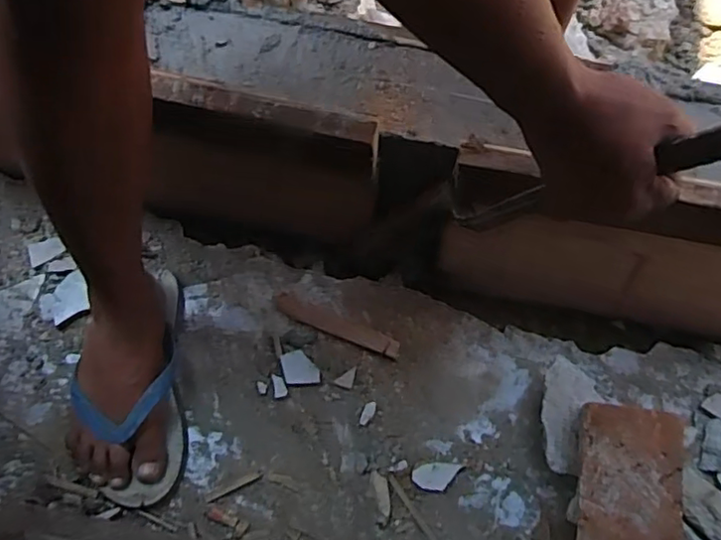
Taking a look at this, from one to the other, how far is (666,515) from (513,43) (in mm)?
475

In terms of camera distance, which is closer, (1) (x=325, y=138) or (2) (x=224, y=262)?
(1) (x=325, y=138)

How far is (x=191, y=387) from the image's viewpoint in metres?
0.674

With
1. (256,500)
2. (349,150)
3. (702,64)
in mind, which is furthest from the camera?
(702,64)

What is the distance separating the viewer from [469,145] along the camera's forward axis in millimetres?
588

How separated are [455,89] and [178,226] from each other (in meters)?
0.378

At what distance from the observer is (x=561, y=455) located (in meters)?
0.632

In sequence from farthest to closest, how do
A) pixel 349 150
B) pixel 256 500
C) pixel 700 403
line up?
pixel 700 403
pixel 256 500
pixel 349 150

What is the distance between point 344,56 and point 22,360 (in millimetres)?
489

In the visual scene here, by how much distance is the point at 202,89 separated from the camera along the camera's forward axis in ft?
1.890

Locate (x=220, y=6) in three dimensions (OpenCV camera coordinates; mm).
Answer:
(-156, -296, 689)

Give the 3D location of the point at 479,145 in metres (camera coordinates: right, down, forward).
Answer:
(0.113, -0.119, 0.587)

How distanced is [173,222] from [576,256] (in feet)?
1.596

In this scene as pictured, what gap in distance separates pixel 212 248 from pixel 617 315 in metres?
0.522

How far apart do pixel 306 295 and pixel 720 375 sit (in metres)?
0.496

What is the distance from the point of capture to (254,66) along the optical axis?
656 millimetres

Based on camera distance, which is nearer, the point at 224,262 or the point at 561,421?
the point at 561,421

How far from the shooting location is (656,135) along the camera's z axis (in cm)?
35.4

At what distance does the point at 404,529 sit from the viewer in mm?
622

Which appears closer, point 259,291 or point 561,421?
point 561,421

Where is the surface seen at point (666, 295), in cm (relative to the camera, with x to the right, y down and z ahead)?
(36.7, 3.0, 73.8)

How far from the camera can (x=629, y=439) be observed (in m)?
0.594

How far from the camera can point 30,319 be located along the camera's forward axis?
707mm
